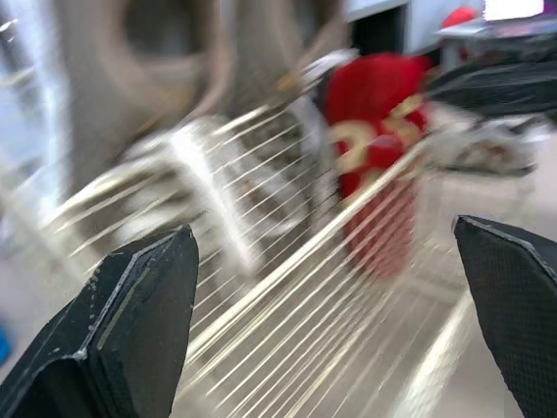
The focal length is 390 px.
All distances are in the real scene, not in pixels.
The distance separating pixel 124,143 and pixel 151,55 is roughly 4.2 cm.
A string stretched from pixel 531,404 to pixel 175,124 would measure 16.4 cm.
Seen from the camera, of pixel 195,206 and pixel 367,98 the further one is pixel 367,98.
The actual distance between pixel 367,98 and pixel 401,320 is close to 16.9 cm.
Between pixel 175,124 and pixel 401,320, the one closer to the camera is pixel 175,124.
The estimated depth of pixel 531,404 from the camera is 6.9 cm.
